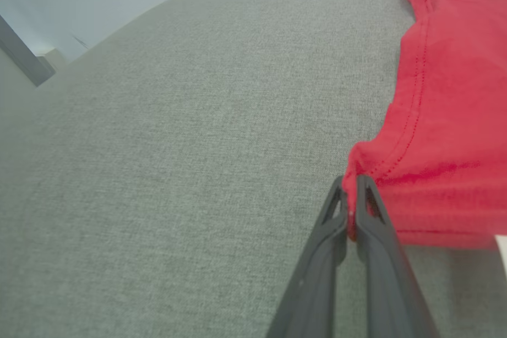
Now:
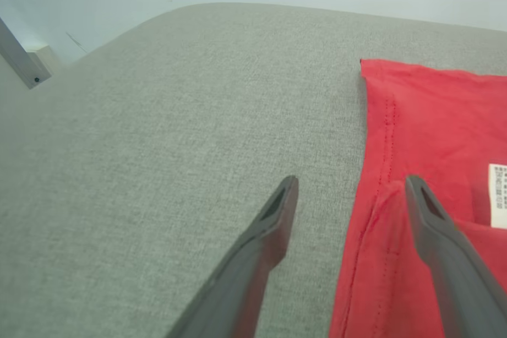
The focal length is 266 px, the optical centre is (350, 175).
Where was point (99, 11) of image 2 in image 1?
[100, 9]
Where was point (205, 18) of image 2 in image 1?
[206, 0]
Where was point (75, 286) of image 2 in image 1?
[112, 240]
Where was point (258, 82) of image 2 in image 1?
[266, 50]
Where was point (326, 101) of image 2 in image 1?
[334, 61]
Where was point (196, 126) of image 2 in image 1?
[211, 93]
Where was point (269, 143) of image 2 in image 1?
[282, 102]
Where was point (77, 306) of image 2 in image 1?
[115, 257]
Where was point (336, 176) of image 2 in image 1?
[350, 127]
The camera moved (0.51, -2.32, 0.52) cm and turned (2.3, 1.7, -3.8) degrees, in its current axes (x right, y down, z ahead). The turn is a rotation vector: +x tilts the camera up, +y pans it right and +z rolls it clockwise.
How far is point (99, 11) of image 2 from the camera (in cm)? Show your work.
Same point in image 1: (100, 9)
Lens distortion: too large to triangulate
Depth ~ 55.5 cm
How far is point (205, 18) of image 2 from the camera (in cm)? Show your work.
Same point in image 1: (206, 0)
Lens distortion: too large to triangulate
Depth ~ 31.5 cm
